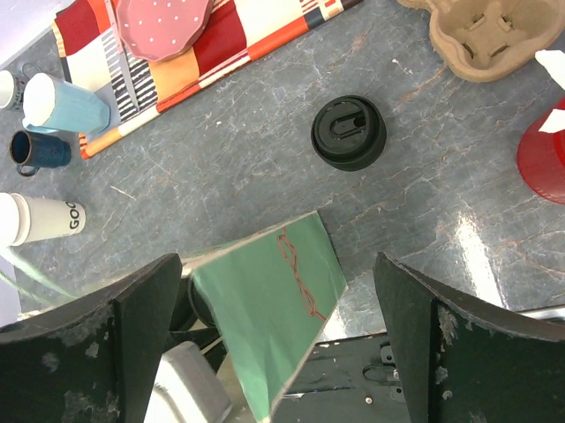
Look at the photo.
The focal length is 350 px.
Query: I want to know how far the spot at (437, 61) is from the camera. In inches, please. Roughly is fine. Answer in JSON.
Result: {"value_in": 16}
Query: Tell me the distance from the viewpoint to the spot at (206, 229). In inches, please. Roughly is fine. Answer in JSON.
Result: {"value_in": 22}
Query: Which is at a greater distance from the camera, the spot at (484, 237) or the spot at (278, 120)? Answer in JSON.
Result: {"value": "spot at (278, 120)"}
